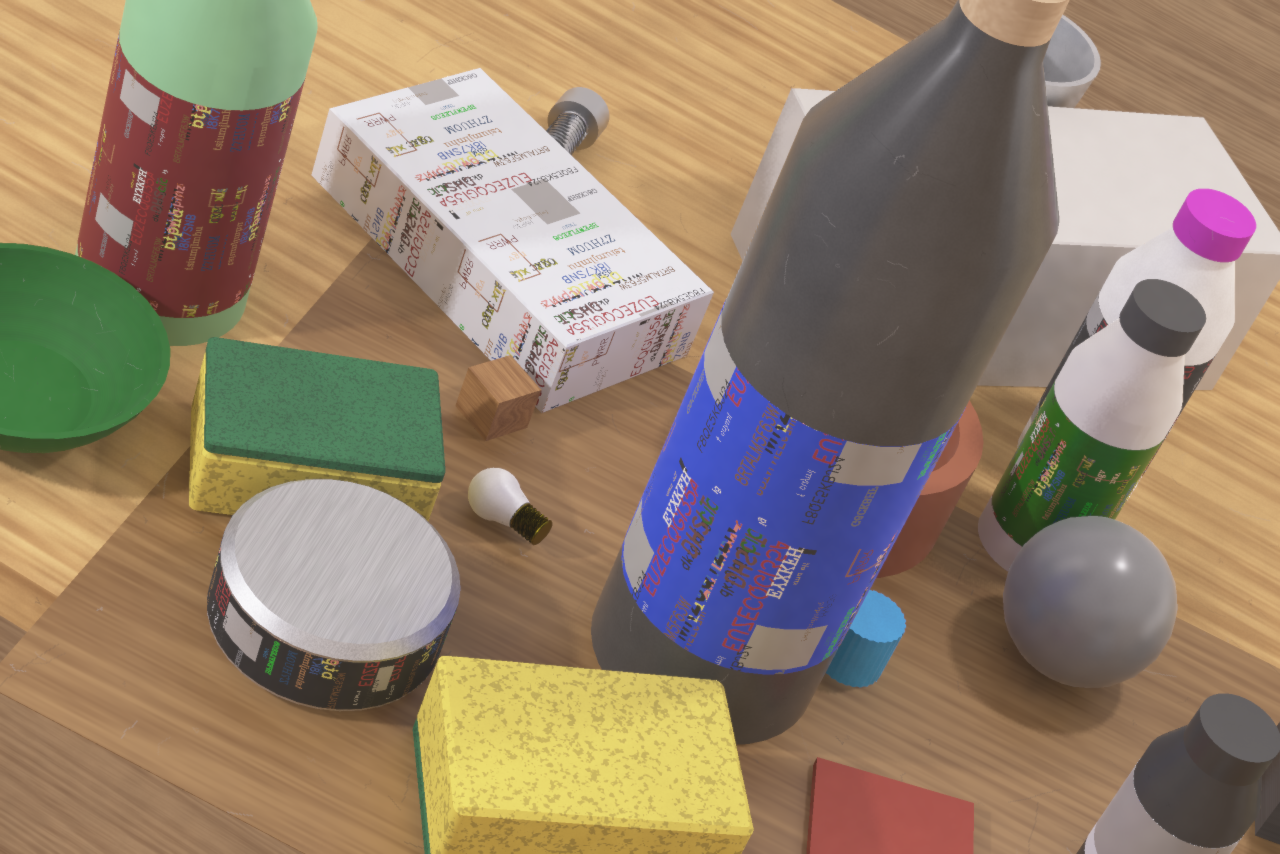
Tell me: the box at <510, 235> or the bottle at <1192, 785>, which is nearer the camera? the bottle
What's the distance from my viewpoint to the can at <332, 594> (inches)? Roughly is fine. 34 in
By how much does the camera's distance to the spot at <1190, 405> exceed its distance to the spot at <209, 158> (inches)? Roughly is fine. 9 in
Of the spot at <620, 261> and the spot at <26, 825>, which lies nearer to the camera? the spot at <620, 261>
